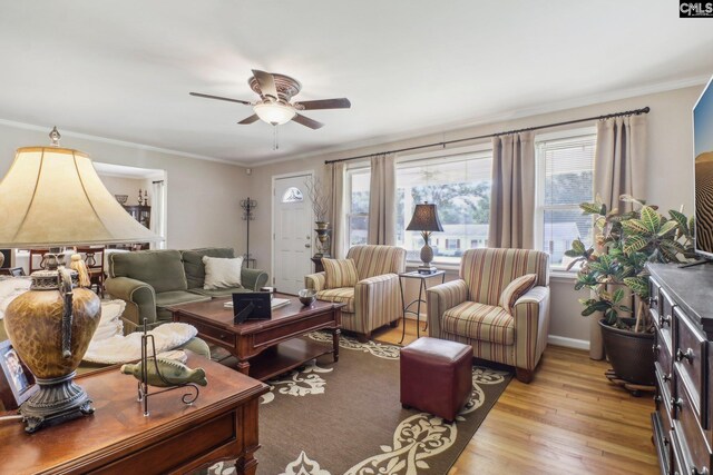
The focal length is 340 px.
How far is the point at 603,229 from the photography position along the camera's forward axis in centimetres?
284

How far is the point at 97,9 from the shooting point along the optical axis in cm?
197

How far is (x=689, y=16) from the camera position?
202cm

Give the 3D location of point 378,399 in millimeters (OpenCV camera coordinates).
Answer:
(147, 1100, 2312)

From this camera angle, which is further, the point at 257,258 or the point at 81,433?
the point at 257,258

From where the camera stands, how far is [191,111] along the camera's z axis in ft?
12.0

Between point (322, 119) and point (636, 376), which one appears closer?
point (636, 376)

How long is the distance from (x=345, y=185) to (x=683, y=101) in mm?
3667

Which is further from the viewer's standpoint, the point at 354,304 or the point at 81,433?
the point at 354,304

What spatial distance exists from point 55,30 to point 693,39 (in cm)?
414

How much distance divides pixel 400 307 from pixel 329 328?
1304 millimetres

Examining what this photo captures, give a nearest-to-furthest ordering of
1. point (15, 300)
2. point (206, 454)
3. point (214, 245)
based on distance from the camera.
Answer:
1. point (15, 300)
2. point (206, 454)
3. point (214, 245)

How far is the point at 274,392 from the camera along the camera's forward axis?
7.89 ft

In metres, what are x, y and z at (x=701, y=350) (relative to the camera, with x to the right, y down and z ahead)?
(0.89, 0.29, 0.88)

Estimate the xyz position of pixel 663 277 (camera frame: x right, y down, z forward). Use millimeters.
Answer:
(1240, 162, 1381)

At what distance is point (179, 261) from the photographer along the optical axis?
396cm

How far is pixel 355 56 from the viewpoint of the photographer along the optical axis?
2.50 meters

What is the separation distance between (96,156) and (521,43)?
517cm

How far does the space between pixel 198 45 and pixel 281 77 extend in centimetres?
59

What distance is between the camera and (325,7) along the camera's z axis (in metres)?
1.96

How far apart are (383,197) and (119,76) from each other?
300 cm

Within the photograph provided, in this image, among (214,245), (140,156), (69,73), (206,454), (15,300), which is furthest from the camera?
(214,245)

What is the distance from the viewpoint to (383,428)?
1.99 m
